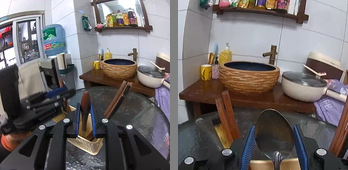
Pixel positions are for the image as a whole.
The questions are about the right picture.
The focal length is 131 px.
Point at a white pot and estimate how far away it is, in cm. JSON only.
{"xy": [303, 87], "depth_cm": 67.7}
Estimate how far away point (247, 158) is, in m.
0.08
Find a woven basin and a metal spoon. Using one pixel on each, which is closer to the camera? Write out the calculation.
Woven basin: at (250, 76), depth ≈ 64.2 cm
Metal spoon: at (274, 136), depth ≈ 11.1 cm
Comparison: 11.1 < 64.2
Closer: metal spoon
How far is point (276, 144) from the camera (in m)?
0.11
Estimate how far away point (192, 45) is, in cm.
67.0
